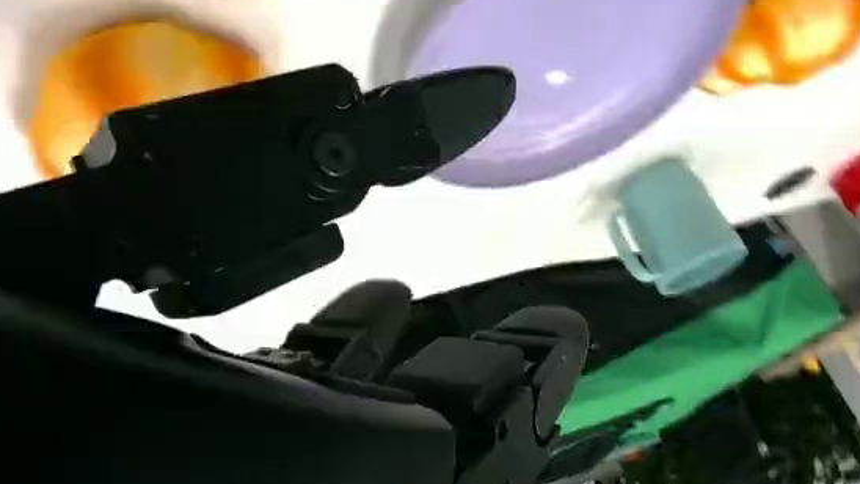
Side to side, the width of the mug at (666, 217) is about 9.2 cm.
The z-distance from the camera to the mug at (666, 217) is 50.7 cm.
